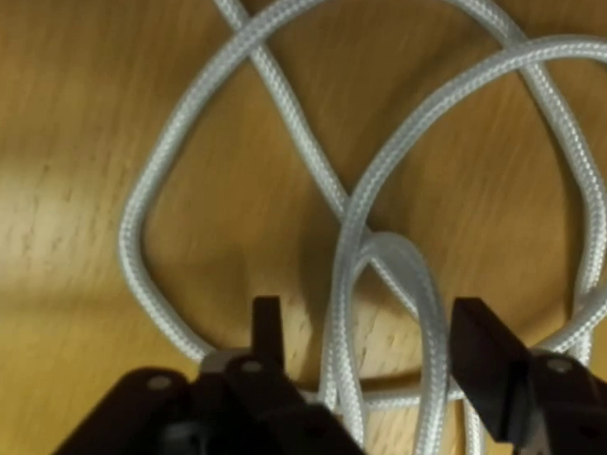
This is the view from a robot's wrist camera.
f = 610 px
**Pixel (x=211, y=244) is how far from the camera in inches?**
Approx. 6.9 inches

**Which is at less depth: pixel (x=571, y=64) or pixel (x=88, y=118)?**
Pixel (x=88, y=118)

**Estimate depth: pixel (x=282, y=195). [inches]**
Approx. 7.0 inches

